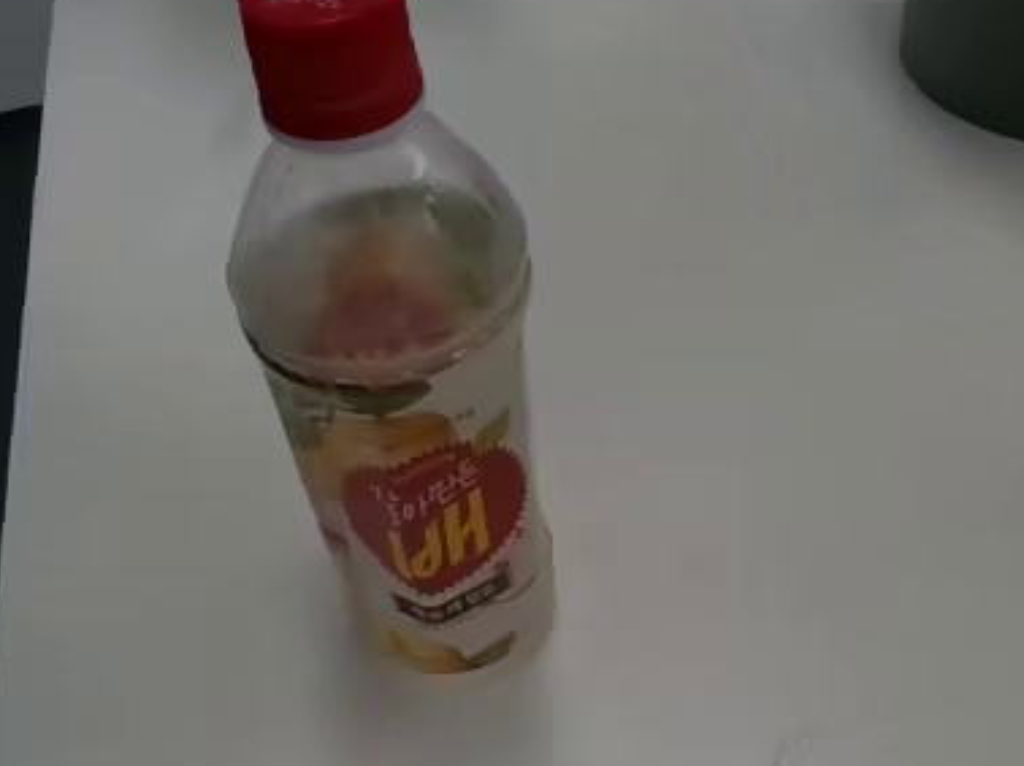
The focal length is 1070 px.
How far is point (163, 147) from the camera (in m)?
0.514
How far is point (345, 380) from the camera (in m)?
0.225
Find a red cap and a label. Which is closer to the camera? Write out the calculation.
Red cap: pixel (331, 44), depth ≈ 18.2 cm
Label: pixel (437, 529), depth ≈ 26.9 cm
Comparison: 18.2 < 26.9
Answer: red cap
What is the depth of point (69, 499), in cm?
38.5
